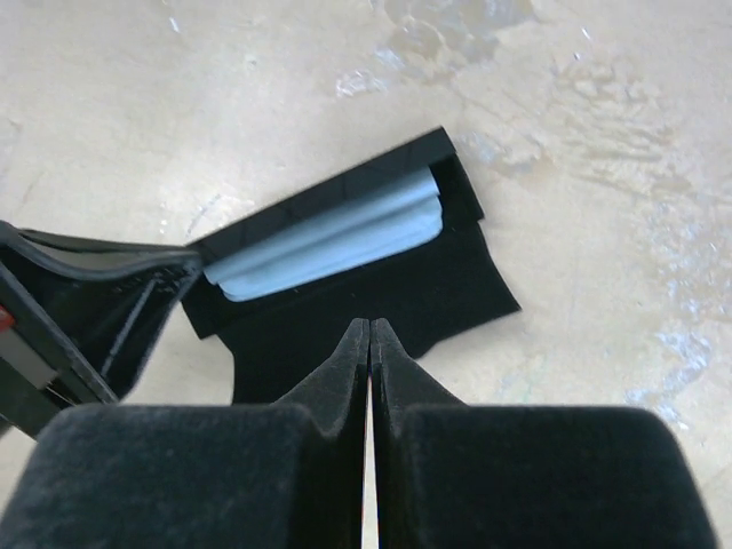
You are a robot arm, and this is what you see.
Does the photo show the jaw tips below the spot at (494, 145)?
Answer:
Yes.
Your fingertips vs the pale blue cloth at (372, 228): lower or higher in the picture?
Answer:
The fingertips are lower in the picture.
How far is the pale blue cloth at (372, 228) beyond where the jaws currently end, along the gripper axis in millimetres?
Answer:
Looks like 96mm.
